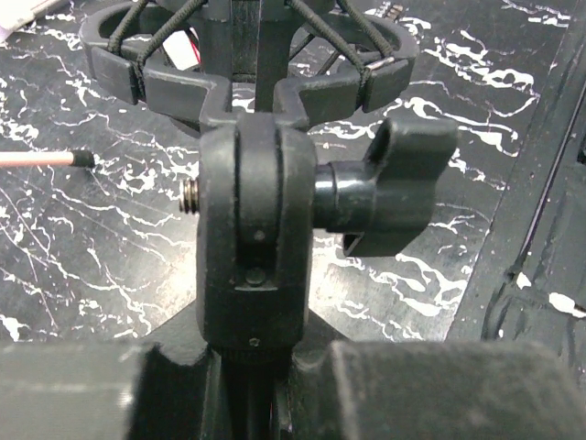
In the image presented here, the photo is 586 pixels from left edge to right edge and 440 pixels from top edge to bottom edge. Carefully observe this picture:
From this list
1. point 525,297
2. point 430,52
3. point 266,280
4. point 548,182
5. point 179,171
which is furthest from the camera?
point 430,52

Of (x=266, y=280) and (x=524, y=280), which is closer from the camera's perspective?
(x=266, y=280)

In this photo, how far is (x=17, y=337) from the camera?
1.137ft

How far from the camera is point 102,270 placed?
368 mm

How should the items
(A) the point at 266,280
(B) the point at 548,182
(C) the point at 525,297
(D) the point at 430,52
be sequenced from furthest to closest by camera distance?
(D) the point at 430,52, (B) the point at 548,182, (C) the point at 525,297, (A) the point at 266,280

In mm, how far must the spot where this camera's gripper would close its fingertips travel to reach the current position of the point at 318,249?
209

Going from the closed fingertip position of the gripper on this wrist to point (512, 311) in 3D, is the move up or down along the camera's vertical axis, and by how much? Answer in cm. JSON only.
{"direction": "down", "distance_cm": 5.1}

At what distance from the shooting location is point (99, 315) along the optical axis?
1.142 ft

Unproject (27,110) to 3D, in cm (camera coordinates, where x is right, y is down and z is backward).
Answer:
(-34.6, -14.3, -48.6)

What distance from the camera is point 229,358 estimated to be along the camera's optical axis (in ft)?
0.230

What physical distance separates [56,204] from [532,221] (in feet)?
1.523

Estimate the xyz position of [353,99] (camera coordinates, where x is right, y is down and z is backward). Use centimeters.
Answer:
(1.3, -2.7, -9.1)

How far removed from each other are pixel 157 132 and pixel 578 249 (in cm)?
41.5

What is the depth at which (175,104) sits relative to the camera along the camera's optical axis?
0.090m

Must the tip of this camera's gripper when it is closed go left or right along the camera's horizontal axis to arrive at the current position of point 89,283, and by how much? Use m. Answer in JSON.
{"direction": "left", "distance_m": 0.181}

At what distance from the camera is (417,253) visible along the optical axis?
342 mm

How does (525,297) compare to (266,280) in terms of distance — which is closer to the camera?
(266,280)

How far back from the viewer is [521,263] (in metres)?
0.335

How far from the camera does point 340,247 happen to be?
13.87 inches

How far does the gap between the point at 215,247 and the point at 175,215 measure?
0.344 metres

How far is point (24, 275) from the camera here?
37.6 centimetres

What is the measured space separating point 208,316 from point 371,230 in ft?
0.104

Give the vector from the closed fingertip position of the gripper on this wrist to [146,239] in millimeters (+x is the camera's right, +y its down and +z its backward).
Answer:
(-128, 0, -230)

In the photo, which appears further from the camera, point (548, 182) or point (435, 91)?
point (435, 91)

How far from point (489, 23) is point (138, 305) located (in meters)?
0.471

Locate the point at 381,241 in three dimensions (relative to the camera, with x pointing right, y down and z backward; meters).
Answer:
(0.016, 0.004, -0.074)

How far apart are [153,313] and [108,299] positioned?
49 millimetres
